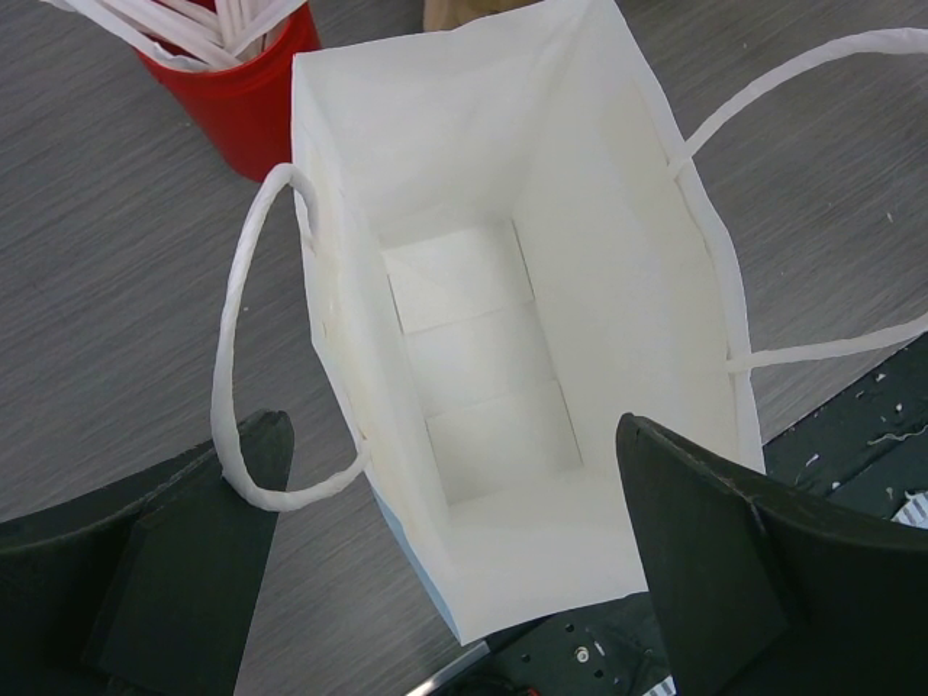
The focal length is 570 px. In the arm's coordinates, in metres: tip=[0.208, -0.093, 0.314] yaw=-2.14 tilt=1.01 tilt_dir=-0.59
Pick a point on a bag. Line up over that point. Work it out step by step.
Bag: at (524, 279)
Where the gripper would land: (444, 423)
Gap right in the picture ≈ 0.065 m
Gap up in the picture ≈ 0.116 m
Picture right, in the arm's axes = (cos(yaw), sin(yaw)) = (cos(-2.14), sin(-2.14)) = (-0.539, -0.842)
Picture up, in the arm's axes = (-sin(yaw), cos(yaw)) = (0.842, -0.539)
Move = gap right × picture right + gap up × picture up = 0.065 × (-0.539, -0.842) + 0.116 × (0.842, -0.539) = (0.063, -0.117) m
Goal = tip + move = (0.208, -0.093) + (0.063, -0.117) = (0.271, -0.210) m
Length of the move = √(0.063² + (-0.117)²) = 0.133 m
Lined up before the move (within 0.02 m)? 0.133 ≥ 0.02, so no
